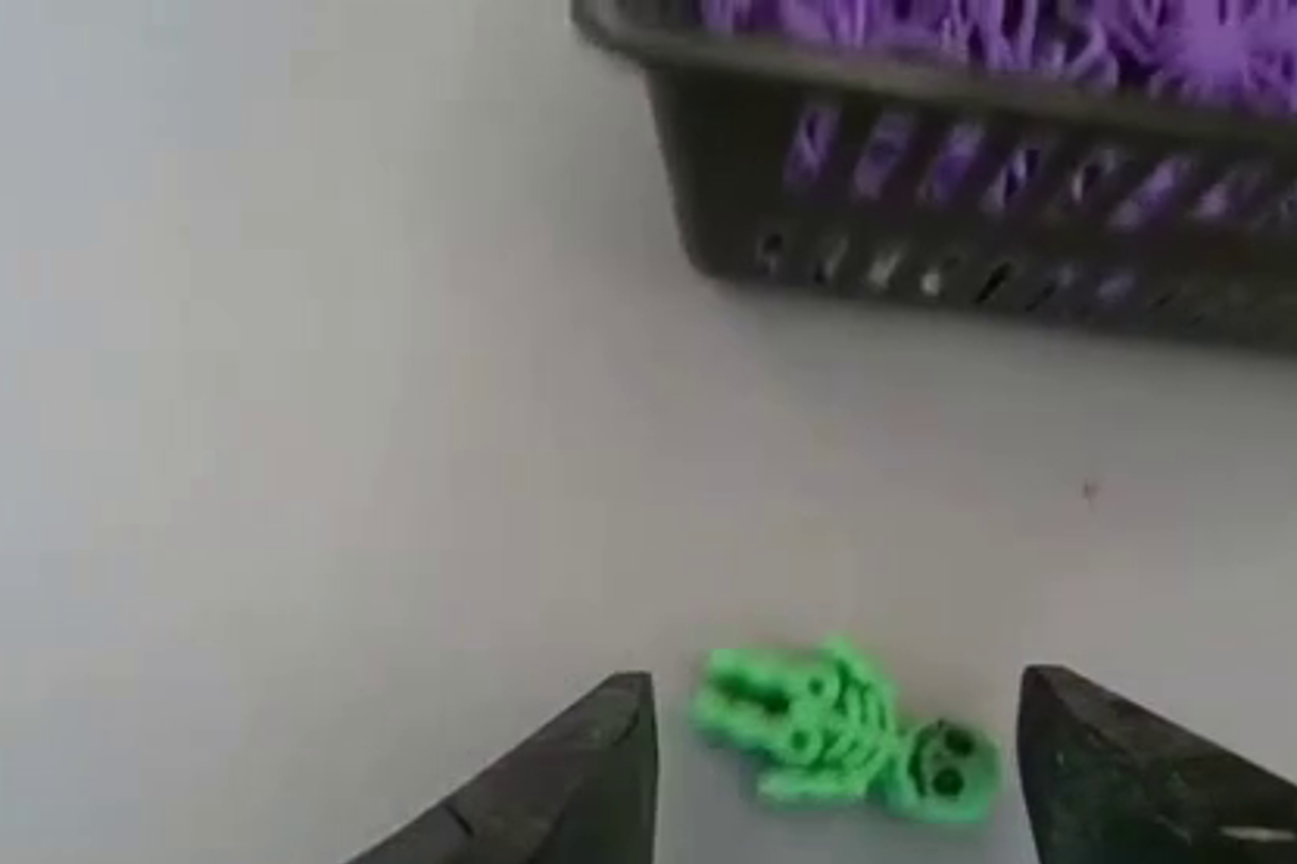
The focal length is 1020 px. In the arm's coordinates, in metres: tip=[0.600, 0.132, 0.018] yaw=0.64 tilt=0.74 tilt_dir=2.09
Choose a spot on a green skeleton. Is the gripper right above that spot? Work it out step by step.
Green skeleton: at (846, 740)
Spot straight below the gripper: (821, 747)
Offset right in the picture ≈ 0.003 m
Offset up in the picture ≈ 0.000 m
Picture right, in the arm's axes = (cos(yaw), sin(yaw)) = (cos(0.64), sin(0.64)) = (0.802, 0.597)
Picture up, in the arm's axes = (-sin(yaw), cos(yaw)) = (-0.597, 0.802)
Move = offset right × picture right + offset up × picture up = 0.003 × (0.802, 0.597) + 0.000 × (-0.597, 0.802) = (0.002, 0.002) m
Goal = tip + move = (0.600, 0.132) + (0.002, 0.002) = (0.602, 0.134) m
Length of the move = √(0.002² + 0.002²) = 0.003 m
Lined up (within 0.02 m)? 0.003 < 0.02, so yes
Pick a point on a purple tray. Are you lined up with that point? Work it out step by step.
Purple tray: at (1208, 157)
Spot straight below the gripper: (821, 747)
Offset right in the picture ≈ 0.028 m
Offset up in the picture ≈ 0.046 m
Picture right, in the arm's axes = (cos(yaw), sin(yaw)) = (cos(0.64), sin(0.64)) = (0.802, 0.597)
Picture up, in the arm's axes = (-sin(yaw), cos(yaw)) = (-0.597, 0.802)
Move = offset right × picture right + offset up × picture up = 0.028 × (0.802, 0.597) + 0.046 × (-0.597, 0.802) = (-0.005, 0.054) m
Goal = tip + move = (0.600, 0.132) + (-0.005, 0.054) = (0.595, 0.186) m
Length of the move = √((-0.005)² + 0.054²) = 0.054 m
Lined up (within 0.02 m)? 0.054 ≥ 0.02, so no
